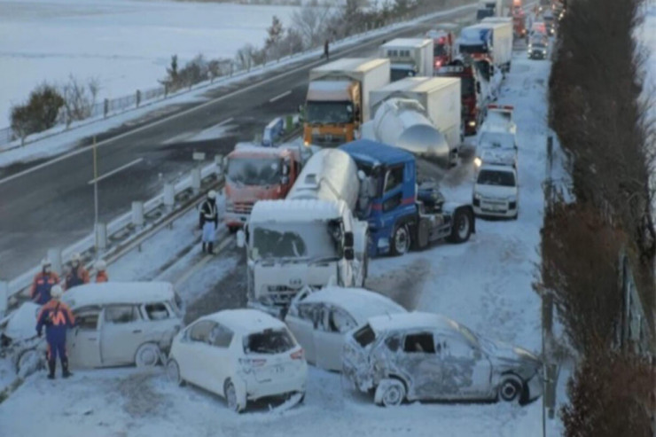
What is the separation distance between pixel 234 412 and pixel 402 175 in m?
11.7

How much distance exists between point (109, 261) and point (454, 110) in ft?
58.2

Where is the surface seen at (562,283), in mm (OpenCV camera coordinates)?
(3880, 1071, 18234)

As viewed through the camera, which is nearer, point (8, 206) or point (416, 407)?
point (416, 407)

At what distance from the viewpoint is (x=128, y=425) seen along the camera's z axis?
1507 centimetres

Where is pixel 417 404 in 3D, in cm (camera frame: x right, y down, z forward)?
(130, 269, 1592)

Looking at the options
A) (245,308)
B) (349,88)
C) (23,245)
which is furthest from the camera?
(349,88)

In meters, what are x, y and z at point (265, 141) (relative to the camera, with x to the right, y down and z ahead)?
(-1.92, -2.37, 33.84)

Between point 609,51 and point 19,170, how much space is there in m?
22.3

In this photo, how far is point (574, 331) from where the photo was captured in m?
17.5

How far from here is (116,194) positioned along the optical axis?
3216 centimetres

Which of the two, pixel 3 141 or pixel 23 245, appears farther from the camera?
pixel 3 141

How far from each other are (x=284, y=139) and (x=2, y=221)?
1448 centimetres

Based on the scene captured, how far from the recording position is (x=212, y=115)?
4781cm

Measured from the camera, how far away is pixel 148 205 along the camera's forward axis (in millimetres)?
30062

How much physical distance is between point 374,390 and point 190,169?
826 inches

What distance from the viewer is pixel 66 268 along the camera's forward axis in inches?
914

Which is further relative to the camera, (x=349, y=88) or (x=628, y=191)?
(x=349, y=88)

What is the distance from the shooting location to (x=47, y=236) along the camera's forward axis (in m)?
27.2

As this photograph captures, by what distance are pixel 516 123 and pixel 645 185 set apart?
688 inches

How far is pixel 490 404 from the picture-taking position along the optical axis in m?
16.0

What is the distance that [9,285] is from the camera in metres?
22.2

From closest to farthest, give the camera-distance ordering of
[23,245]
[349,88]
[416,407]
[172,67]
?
[416,407] → [23,245] → [349,88] → [172,67]
